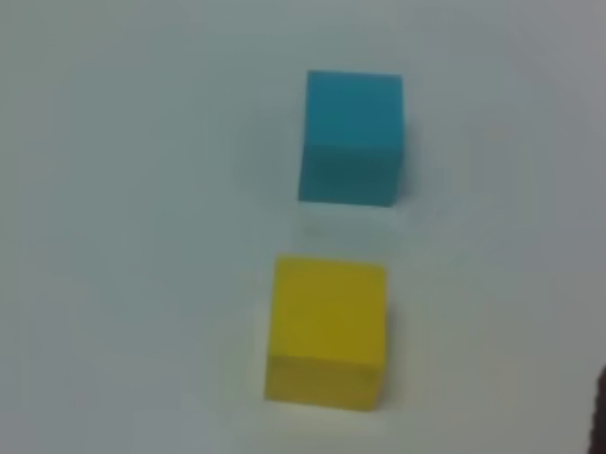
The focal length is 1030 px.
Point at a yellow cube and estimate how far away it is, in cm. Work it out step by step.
Location: (328, 331)
Edges: (323, 406), (336, 259)
Apparent size = √((336 - 323)² + (406 - 259)²) = 148 px
Actual size ≈ 5.2 cm
Depth = focal length · actual size / apparent size = 1030 · 5.2 / 148 = 36.2 cm
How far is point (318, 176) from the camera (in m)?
0.417
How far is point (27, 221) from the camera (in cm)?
42.5
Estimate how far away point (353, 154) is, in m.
0.404
